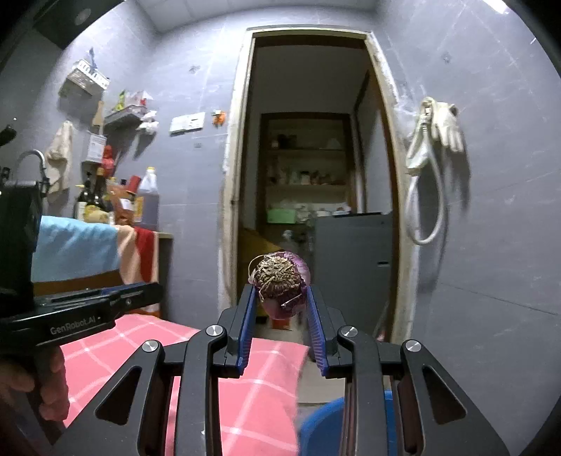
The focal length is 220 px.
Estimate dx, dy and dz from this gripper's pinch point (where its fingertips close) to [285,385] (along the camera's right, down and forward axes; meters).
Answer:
(0.011, 0.195, 0.143)

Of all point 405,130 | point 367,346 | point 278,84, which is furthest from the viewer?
point 278,84

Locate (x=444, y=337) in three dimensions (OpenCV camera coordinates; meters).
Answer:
(0.611, 0.381, 0.545)

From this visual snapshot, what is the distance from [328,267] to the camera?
3.616 ft

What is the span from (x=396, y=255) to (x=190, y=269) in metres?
0.845

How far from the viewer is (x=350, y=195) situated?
6.399 ft

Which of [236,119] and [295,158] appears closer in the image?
[236,119]

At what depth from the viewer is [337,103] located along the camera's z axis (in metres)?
1.852

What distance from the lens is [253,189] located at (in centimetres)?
204.3

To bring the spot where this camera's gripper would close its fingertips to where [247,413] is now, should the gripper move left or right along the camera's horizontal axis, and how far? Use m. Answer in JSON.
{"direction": "left", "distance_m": 0.039}

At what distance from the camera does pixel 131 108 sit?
2.457 ft

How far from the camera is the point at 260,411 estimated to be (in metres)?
0.202

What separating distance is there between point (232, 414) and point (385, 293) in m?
1.109

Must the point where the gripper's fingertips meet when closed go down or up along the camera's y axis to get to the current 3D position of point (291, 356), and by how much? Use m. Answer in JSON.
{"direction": "down", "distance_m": 0.204}

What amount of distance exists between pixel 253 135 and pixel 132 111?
1.460 m

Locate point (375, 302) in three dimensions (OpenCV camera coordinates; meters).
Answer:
(0.542, 0.382, 1.078)

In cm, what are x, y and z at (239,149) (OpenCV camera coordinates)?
(-16.1, -35.0, 83.8)

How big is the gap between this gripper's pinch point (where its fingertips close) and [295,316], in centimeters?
163.6

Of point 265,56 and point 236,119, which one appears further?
point 265,56

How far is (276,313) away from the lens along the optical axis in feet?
0.382

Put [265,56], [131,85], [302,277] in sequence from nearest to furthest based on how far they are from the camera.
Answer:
1. [302,277]
2. [131,85]
3. [265,56]

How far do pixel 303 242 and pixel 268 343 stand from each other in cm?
129.4

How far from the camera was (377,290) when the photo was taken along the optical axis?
42.65 inches

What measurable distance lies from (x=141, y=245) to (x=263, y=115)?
2020 mm

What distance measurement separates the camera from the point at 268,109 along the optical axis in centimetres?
207.3

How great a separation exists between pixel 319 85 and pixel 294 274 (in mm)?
2049

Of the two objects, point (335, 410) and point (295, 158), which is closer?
point (335, 410)
